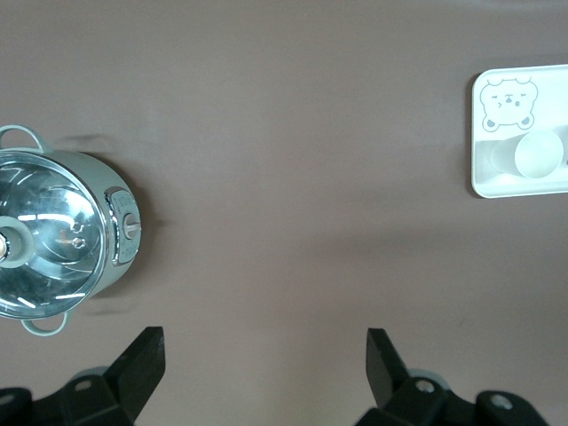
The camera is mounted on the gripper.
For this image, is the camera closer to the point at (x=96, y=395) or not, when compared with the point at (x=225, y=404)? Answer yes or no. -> yes
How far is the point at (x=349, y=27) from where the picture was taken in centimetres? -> 58.0 centimetres
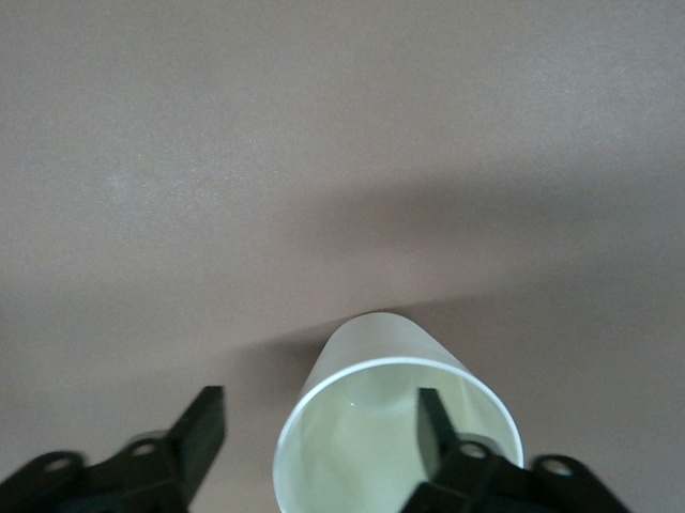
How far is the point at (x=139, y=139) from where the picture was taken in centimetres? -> 19.1 centimetres
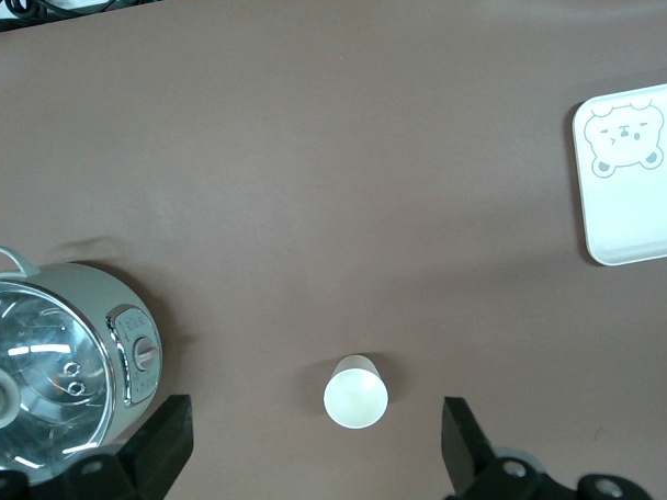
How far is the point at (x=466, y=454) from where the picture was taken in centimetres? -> 11.5 centimetres
